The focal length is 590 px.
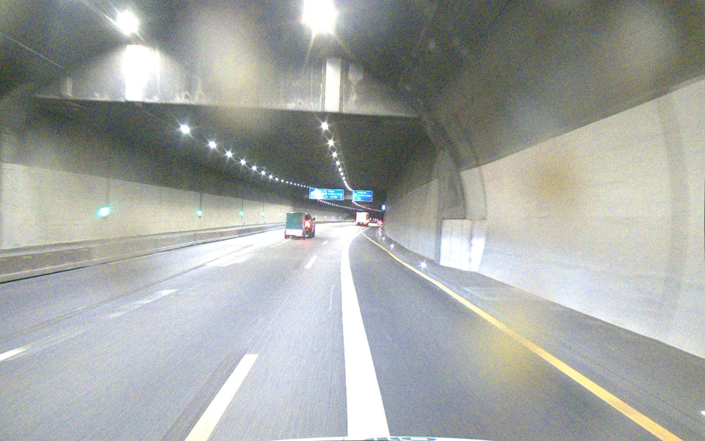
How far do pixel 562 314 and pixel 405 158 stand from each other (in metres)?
26.8

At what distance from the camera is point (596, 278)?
9730 millimetres

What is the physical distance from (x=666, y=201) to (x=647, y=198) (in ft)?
1.62

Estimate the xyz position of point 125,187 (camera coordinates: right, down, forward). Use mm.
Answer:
(-12834, -1547, 32602)

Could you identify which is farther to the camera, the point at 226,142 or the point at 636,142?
the point at 226,142

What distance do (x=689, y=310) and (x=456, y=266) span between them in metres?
11.8

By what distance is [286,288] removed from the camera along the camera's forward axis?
1294 cm

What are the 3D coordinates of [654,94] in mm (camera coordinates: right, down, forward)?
(3841, -1509, 7686)

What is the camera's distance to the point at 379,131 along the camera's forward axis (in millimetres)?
25266

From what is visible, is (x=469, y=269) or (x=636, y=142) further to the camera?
(x=469, y=269)

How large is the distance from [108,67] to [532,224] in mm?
15608

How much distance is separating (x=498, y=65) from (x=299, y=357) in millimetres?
8024

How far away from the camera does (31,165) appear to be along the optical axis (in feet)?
74.7

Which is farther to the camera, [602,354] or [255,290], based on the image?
[255,290]

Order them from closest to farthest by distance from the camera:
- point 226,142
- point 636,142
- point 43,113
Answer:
point 636,142 < point 43,113 < point 226,142

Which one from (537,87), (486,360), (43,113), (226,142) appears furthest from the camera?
(226,142)

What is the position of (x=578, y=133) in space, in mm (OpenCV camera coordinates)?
(3813, -1364, 10249)

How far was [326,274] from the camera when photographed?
16149 millimetres

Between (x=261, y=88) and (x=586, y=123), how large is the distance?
1354 centimetres

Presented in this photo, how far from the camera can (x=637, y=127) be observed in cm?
835

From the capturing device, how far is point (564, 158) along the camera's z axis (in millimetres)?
11141

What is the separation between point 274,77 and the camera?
69.0ft

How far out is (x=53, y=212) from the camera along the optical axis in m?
24.6
